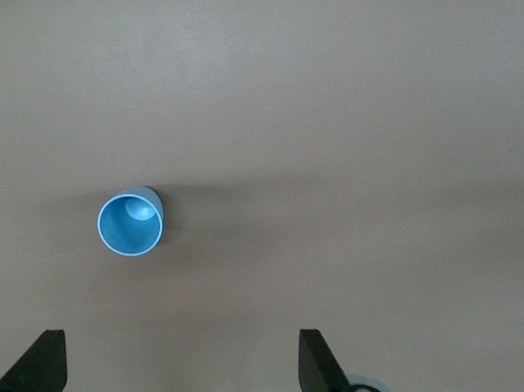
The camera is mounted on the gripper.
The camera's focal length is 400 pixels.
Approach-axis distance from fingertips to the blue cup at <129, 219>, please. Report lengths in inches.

15.9

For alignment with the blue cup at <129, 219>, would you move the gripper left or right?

left

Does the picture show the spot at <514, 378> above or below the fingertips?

below

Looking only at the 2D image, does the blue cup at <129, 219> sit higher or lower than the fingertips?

higher

